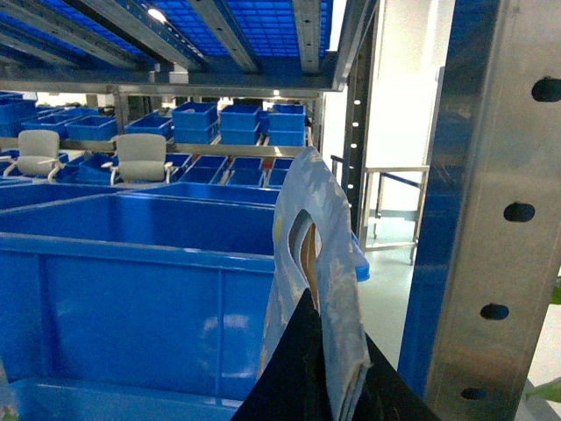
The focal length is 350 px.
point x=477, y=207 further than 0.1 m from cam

yes

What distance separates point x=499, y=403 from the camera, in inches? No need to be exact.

7 in

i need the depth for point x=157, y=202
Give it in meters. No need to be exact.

0.69 m

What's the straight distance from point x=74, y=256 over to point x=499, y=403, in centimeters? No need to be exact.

37 cm

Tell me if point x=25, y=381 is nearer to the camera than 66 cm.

yes

